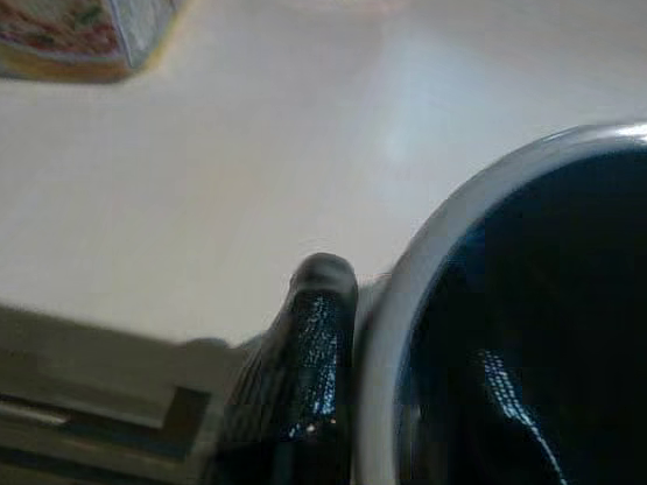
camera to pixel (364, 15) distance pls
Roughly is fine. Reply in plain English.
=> I'd estimate 28 cm.
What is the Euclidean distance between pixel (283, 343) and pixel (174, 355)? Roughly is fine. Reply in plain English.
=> Somewhere around 9 cm.
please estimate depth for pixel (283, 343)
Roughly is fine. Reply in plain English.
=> I'd estimate 7 cm.
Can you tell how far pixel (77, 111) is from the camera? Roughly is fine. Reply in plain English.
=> Maybe 20 cm.
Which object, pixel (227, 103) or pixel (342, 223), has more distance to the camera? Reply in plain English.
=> Pixel (227, 103) lies farther out.
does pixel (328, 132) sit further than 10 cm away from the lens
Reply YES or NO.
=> YES.
